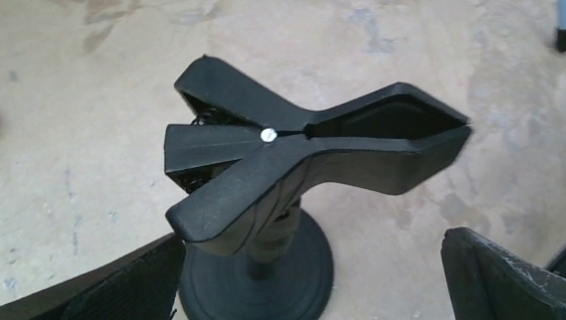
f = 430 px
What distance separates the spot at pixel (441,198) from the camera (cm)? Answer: 34.9 cm
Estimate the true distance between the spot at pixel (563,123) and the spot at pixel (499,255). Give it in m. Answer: 0.362 m
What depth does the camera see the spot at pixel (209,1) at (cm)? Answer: 40.3 cm
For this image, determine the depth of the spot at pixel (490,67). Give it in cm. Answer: 40.6 cm
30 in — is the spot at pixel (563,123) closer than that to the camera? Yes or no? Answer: yes
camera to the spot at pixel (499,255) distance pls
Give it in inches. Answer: 4.2 in
